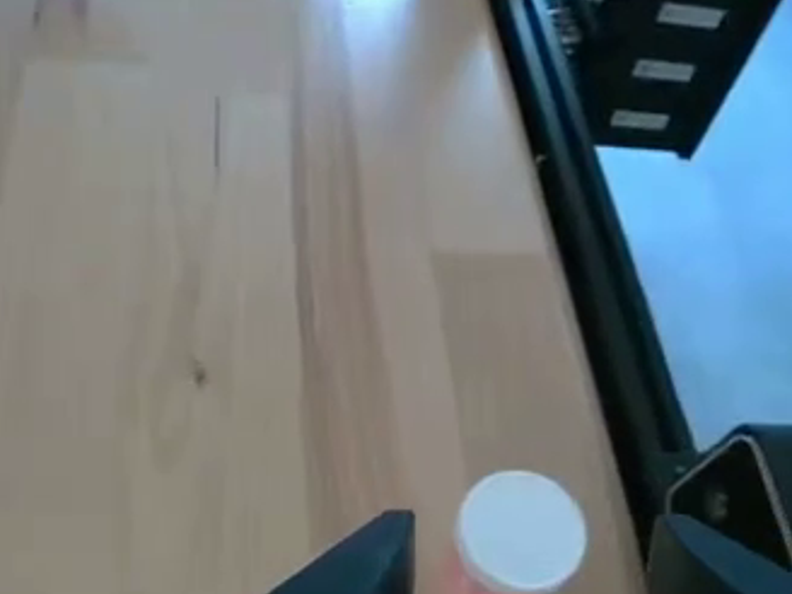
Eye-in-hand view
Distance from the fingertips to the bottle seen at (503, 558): 2.2 in.
